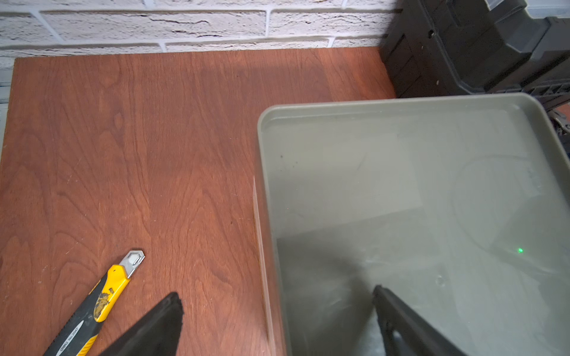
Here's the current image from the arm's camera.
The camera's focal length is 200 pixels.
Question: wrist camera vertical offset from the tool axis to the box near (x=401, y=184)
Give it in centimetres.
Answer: Up by 3.2cm

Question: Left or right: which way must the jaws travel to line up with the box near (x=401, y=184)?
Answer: Right

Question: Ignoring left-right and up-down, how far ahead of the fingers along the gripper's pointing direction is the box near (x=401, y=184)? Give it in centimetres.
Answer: 4.6cm

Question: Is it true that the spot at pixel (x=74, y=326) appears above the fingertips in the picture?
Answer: No

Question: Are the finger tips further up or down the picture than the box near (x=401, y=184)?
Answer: Down

